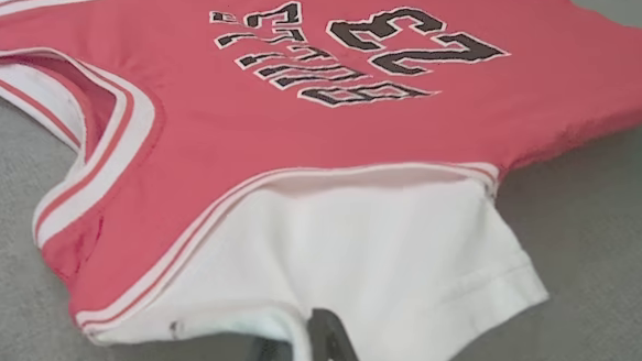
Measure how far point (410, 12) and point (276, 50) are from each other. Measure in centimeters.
Straight line: 10.6 cm.
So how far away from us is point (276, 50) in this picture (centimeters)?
33.3 cm.
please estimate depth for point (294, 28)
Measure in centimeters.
The camera is 35.8 cm from point (294, 28).
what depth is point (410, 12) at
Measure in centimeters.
Approximately 38.6 cm.
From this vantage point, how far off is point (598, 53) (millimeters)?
Around 347 mm.
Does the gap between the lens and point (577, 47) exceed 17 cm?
yes
